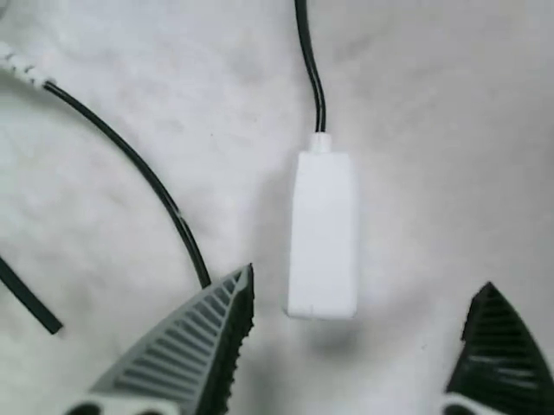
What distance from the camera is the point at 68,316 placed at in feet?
0.52

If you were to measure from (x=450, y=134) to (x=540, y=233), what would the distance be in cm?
4.4

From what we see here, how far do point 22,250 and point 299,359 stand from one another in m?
0.12

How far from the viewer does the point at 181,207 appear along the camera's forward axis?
0.476 feet

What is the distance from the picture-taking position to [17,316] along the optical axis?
161mm

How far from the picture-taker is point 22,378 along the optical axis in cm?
16.5

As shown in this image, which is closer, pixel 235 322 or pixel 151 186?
pixel 235 322

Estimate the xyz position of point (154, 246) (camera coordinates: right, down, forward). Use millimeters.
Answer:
(-44, 16, 149)

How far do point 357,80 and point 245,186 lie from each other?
5.2 cm

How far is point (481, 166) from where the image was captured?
0.13 m

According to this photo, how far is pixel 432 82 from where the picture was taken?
5.01 inches

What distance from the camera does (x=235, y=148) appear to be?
0.458 ft

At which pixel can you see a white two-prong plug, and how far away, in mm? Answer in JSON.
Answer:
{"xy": [322, 234], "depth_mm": 133}

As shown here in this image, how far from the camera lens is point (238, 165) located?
5.52 inches

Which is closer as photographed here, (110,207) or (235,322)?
(235,322)

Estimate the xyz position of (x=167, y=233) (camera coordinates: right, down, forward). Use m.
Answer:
(-0.038, 0.011, 0.148)

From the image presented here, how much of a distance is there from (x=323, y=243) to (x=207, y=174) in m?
0.05
